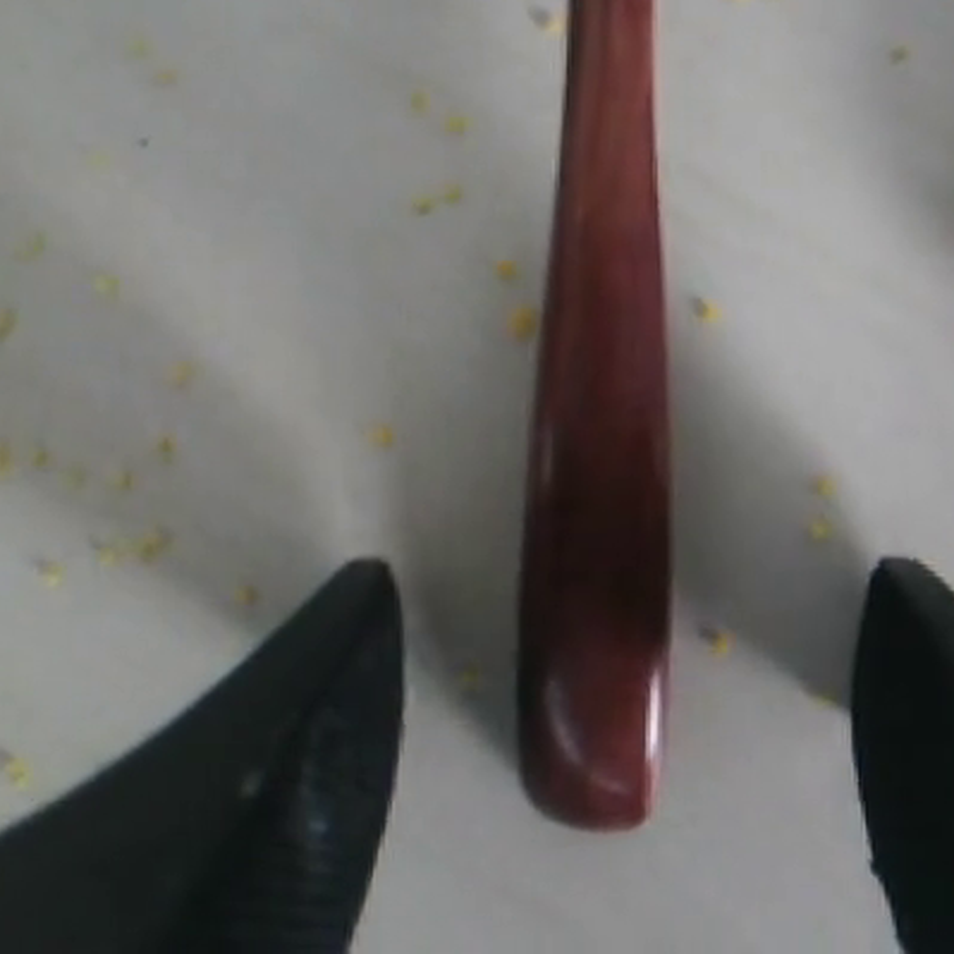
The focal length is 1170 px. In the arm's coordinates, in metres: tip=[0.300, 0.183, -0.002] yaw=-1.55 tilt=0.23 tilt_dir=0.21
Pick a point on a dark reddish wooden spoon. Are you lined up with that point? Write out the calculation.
Dark reddish wooden spoon: at (594, 601)
Spot straight below the gripper: (635, 631)
Offset right in the picture ≈ -0.004 m
Offset up in the picture ≈ 0.003 m
Picture right, in the arm's axes = (cos(yaw), sin(yaw)) = (cos(-1.55), sin(-1.55)) = (0.021, -1.000)
Picture up, in the arm's axes = (-sin(yaw), cos(yaw)) = (1.000, 0.021)
Move = offset right × picture right + offset up × picture up = -0.004 × (0.021, -1.000) + 0.003 × (1.000, 0.021) = (0.003, 0.004) m
New position = tip + move = (0.300, 0.183) + (0.003, 0.004) = (0.303, 0.187) m
Distance to move = √(0.003² + 0.004²) = 0.005 m
Lined up (within 0.02 m)? 0.005 < 0.02, so yes
